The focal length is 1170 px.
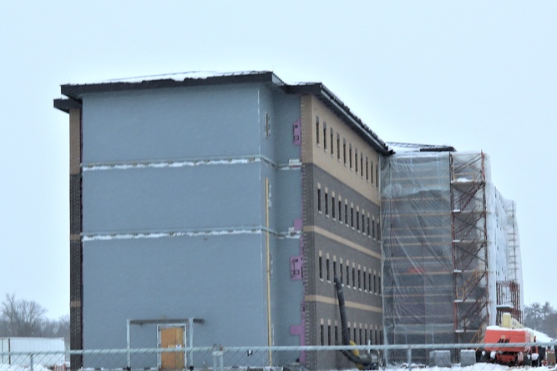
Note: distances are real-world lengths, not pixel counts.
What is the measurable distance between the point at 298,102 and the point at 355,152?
12.8m

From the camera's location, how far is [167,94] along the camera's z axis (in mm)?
57527

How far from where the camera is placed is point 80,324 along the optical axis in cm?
6000

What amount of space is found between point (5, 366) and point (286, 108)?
24725mm

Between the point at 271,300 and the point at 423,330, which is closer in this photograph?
the point at 271,300

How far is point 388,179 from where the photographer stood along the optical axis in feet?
261

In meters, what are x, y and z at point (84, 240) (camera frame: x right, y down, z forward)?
(-9.67, 2.75, 58.17)

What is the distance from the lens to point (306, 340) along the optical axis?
58.0m

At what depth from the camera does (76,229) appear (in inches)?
2438

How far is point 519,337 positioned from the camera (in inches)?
2297

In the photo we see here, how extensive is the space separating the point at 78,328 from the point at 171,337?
6181 millimetres

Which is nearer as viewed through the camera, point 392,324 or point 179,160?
point 179,160

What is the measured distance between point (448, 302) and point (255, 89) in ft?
84.5

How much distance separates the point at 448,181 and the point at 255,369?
88.5ft

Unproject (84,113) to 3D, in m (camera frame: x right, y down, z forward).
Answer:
(-9.76, -3.62, 58.82)

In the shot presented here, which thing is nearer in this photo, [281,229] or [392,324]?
[281,229]

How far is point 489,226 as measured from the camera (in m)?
77.3

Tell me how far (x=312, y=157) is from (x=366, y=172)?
15940 mm

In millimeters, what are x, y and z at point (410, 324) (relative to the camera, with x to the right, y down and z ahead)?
(8694, 9191, 77164)

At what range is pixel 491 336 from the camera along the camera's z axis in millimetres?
58857

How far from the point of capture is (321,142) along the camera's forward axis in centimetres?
6172
